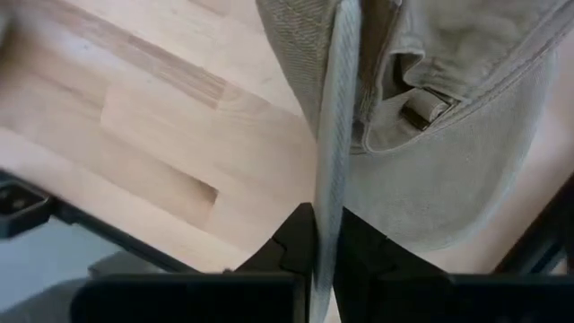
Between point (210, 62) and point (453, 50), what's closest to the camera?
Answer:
Point (453, 50)
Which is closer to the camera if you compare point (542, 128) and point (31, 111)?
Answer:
Point (542, 128)
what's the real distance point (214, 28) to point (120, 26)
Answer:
Roughly 0.086 m
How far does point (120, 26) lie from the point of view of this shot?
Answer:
Roughly 0.251 m
